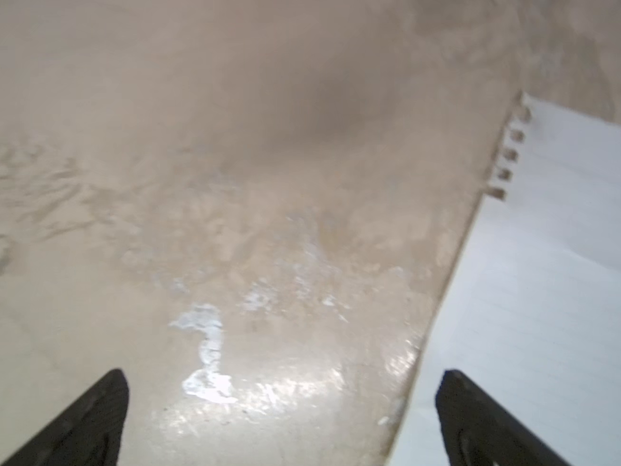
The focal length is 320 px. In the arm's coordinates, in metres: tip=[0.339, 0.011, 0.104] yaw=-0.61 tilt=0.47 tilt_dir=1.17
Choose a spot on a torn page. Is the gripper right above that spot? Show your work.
Torn page: at (598, 301)
Going straight down, the gripper lands at: (301, 307)
Gap right in the picture ≈ 0.153 m
Gap up in the picture ≈ 0.009 m
Picture right, in the arm's axes = (cos(yaw), sin(yaw)) = (cos(-0.61), sin(-0.61)) = (0.820, -0.573)
Picture up, in the arm's axes = (-sin(yaw), cos(yaw)) = (0.573, 0.820)
Move = gap right * picture right + gap up * picture up = 0.153 * (0.820, -0.573) + 0.009 * (0.573, 0.820) = (0.131, -0.080) m
Goal = tip + move = (0.339, 0.011) + (0.131, -0.080) = (0.470, -0.069) m
Distance to move = sqrt(0.131^2 + (-0.080)^2) = 0.153 m
Lined up (within 0.02 m)? 0.153 >= 0.02, so no
